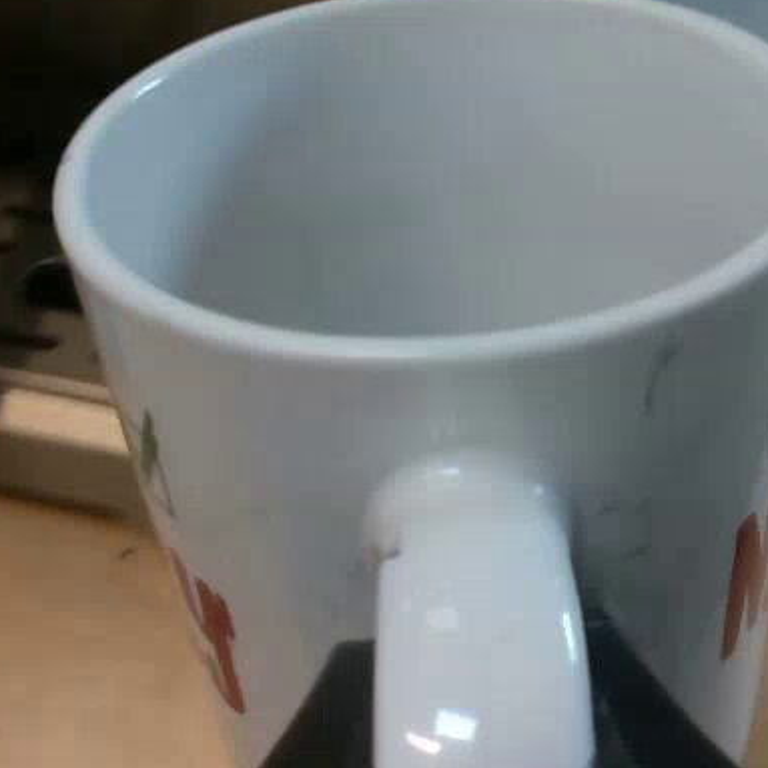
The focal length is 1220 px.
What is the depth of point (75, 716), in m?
0.37
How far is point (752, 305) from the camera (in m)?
0.12
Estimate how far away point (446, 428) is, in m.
0.11
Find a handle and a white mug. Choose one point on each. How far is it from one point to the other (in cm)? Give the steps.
Handle: at (482, 698), depth ≈ 9.1 cm
White mug: at (452, 267), depth ≈ 17.6 cm
Difference across the image ≈ 4.4 cm
Depth difference = 17.6 - 9.1 = 8.5 cm
Straight-line distance = sqrt(difference across the image^2 + depth difference^2) = sqrt(4.4^2 + 8.5^2) = 9.6 cm
